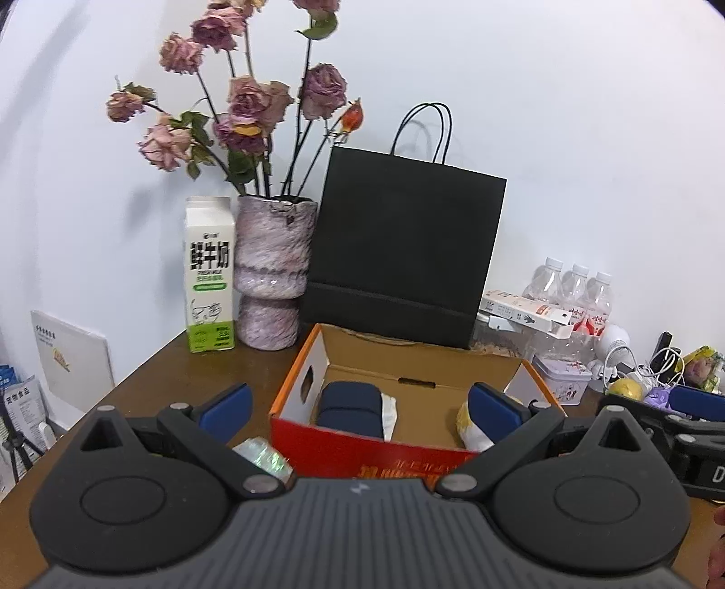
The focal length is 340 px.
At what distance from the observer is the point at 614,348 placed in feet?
1.660

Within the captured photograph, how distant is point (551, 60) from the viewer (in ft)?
1.404

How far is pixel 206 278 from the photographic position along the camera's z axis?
449 mm

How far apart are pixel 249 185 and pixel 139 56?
0.492 metres

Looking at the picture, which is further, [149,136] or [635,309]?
[635,309]

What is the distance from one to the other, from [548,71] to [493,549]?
27.06 inches

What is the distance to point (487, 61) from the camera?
1.475 feet

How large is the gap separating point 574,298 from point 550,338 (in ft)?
0.307

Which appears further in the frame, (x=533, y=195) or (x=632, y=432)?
(x=533, y=195)

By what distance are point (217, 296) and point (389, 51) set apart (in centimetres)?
49.6

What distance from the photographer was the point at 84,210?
23.41 inches

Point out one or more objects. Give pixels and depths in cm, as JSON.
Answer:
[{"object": "table", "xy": [227, 367], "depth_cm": 45.9}, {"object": "milk carton", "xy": [210, 272], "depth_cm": 44.9}, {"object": "cardboard box", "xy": [313, 385], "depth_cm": 41.9}, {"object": "vase", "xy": [272, 267], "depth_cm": 46.7}]

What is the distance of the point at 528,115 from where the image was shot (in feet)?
1.553

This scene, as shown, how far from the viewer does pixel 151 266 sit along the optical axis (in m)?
0.623

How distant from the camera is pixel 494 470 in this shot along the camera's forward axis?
6.3 cm

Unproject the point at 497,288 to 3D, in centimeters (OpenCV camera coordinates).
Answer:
(24.8, -2.5, 57.9)

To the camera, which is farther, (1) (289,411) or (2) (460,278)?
(2) (460,278)

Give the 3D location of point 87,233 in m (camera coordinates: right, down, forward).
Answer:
(-0.668, -0.168, 0.612)
